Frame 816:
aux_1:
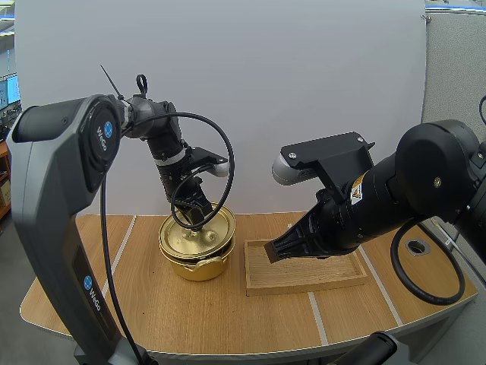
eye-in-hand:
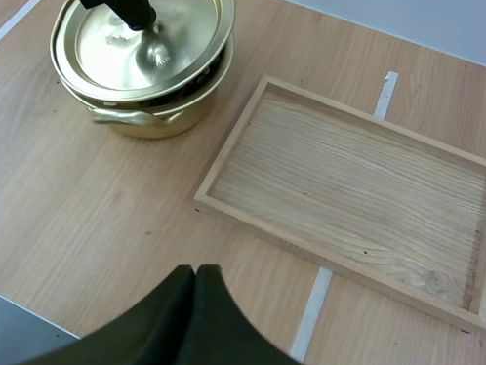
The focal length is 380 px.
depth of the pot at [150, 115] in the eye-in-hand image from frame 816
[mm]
314 mm
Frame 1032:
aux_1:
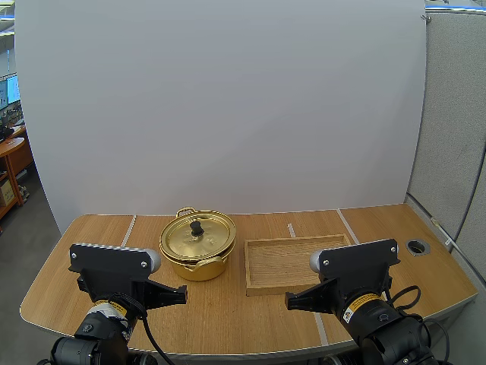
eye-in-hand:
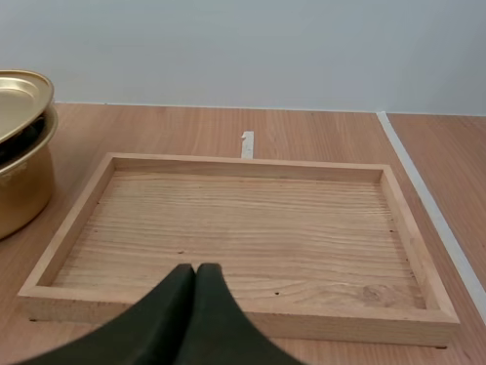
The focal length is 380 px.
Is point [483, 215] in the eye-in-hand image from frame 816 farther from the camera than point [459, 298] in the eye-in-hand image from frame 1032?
yes
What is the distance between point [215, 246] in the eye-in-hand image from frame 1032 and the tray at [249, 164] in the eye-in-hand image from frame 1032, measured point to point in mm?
92 mm
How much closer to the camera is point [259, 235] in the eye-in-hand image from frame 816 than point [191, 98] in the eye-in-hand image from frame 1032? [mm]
137 mm
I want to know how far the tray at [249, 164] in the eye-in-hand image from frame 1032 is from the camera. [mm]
341 mm
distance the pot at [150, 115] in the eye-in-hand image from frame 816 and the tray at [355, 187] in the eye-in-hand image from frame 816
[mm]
201 mm
